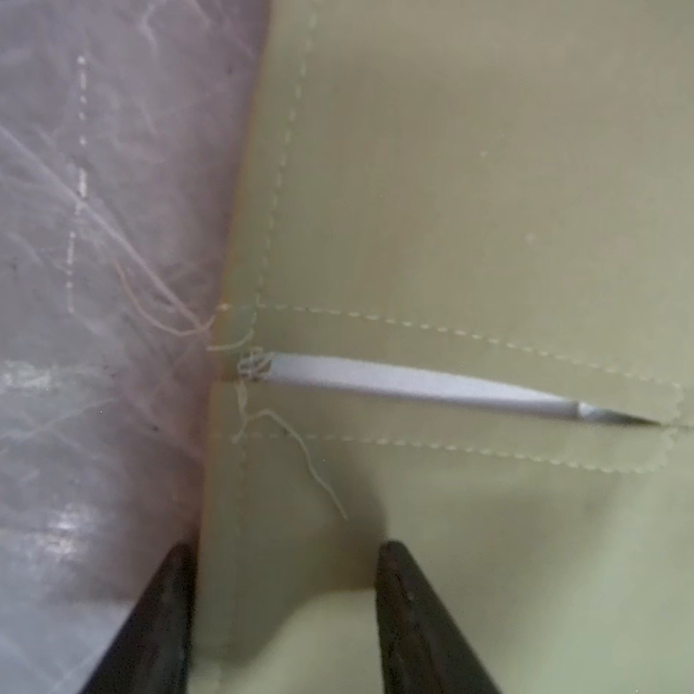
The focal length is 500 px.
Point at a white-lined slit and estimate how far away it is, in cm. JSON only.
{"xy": [425, 389], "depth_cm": 9.5}
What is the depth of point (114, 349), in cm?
8.9
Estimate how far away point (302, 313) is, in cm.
9.1
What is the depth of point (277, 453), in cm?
9.4
